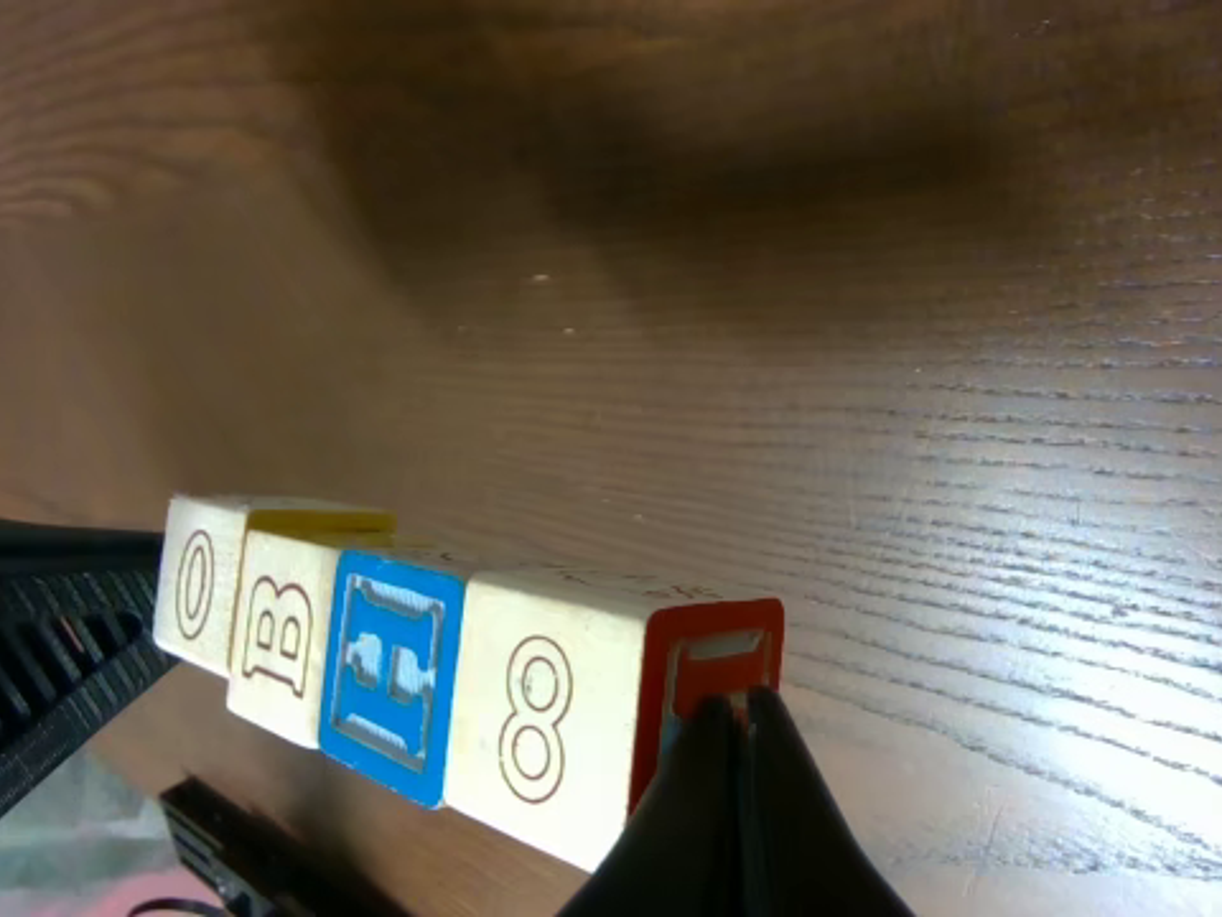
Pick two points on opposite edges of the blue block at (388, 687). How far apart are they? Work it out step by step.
True size: about 2.9 cm
Edge pixels: (378, 780), (402, 562)
Size in pixels = sqrt((402 - 378)^2 + (780 - 562)^2) = 219 px
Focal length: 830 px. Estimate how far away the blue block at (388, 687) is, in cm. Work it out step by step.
Distance from the camera = focal length * true size / size in pixels = 830 * 2.9 / 219 = 11.0 cm
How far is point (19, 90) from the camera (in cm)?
43.5
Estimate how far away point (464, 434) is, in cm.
28.1
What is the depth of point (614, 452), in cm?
24.2
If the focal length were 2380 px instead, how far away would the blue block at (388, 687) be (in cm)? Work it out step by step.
Distance from the camera = focal length * true size / size in pixels = 2380 * 2.9 / 219 = 31.5 cm
